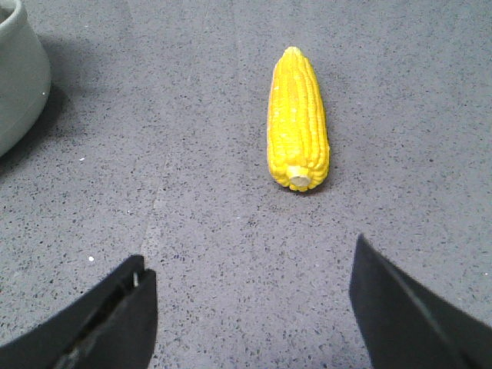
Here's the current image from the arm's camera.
Tell me the distance from the viewpoint to the corn at (x=296, y=132). (Unit: inches) Format: JSON -> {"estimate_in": 11.8}
What side-to-side motion aligns the claw with the corn at (x=296, y=132), in inches? Format: JSON Use signs: + is left. -> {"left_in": -1.5}
